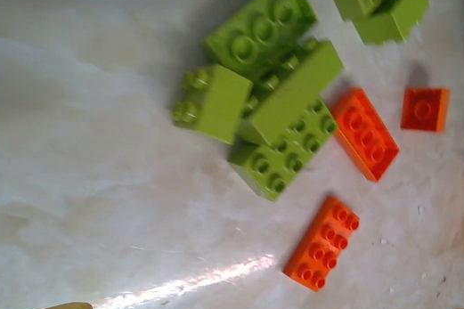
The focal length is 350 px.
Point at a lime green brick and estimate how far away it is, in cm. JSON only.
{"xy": [393, 21], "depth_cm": 20.7}
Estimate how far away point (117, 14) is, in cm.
15.8
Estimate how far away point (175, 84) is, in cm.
17.8
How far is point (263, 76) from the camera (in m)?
0.18
